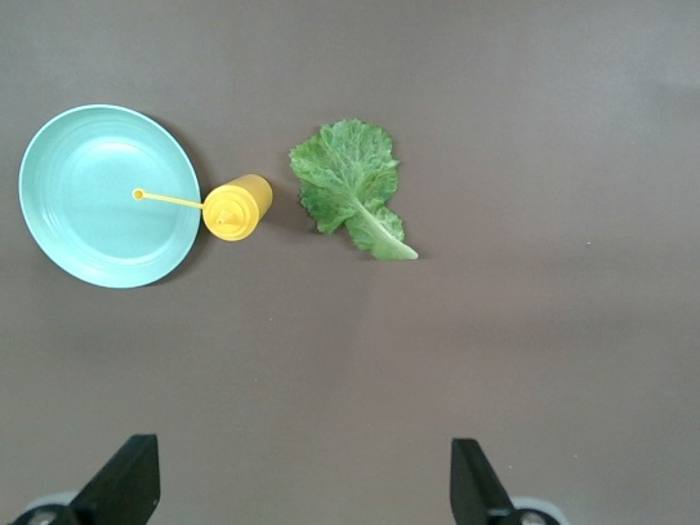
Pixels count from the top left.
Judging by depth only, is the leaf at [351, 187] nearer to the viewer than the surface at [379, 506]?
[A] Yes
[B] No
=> [A]
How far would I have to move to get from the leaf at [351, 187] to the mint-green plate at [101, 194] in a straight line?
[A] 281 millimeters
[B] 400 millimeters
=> [A]
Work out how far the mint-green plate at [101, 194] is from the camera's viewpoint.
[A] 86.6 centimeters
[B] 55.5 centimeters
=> [B]
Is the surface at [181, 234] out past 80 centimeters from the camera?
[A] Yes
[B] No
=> [B]
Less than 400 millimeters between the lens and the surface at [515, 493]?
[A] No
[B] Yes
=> [A]
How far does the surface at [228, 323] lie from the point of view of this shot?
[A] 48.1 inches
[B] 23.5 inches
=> [B]
